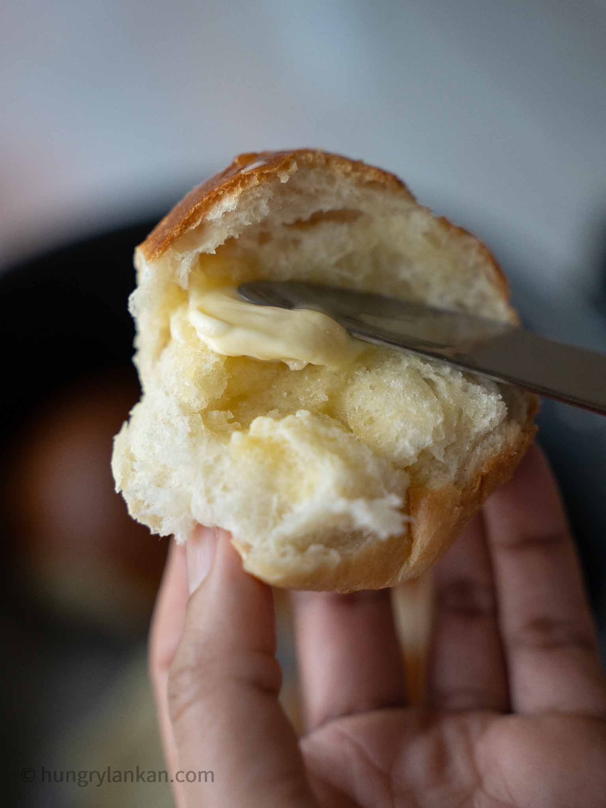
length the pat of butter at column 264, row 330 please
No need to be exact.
Around 34 mm.
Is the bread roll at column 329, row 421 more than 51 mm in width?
Yes.
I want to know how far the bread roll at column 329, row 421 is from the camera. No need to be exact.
Around 169 mm.
